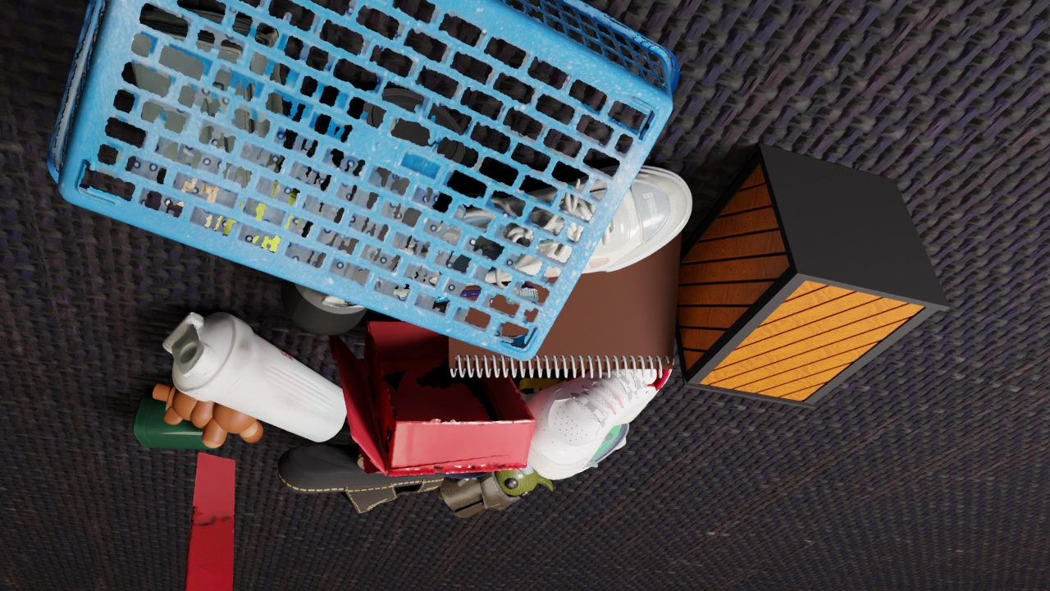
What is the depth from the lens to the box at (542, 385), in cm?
99.8
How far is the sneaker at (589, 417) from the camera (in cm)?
78.7
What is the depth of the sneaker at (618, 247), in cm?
62.2
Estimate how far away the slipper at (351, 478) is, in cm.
96.5
